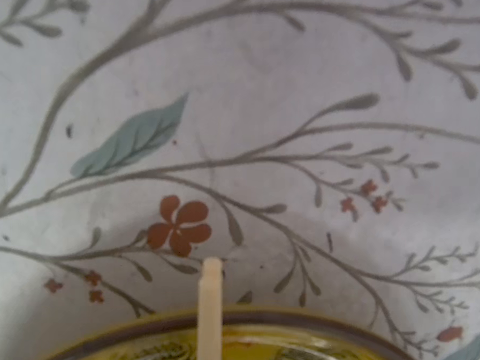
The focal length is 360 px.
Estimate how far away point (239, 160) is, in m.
0.09
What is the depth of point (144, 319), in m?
0.10
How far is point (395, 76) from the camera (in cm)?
8.3
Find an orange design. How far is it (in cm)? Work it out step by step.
Location: (171, 229)
Edges: (173, 252), (187, 203)
Apparent size = √((187 - 173)² + (252 - 203)²) = 51 px
Physical size ≈ 1.3 cm
Depth = focal length · physical size / apparent size = 360 · 1.3 / 51 = 9.2 cm
